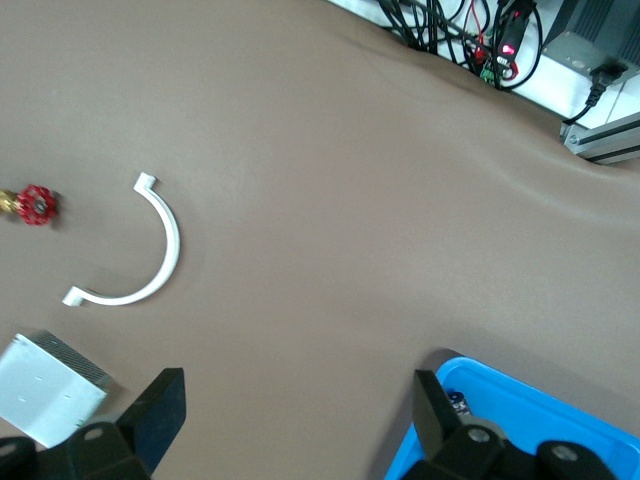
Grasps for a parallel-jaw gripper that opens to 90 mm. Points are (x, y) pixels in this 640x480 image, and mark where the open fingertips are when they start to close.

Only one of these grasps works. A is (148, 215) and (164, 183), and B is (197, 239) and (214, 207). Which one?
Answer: A

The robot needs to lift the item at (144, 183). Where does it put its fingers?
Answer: [[156, 265], [177, 278]]

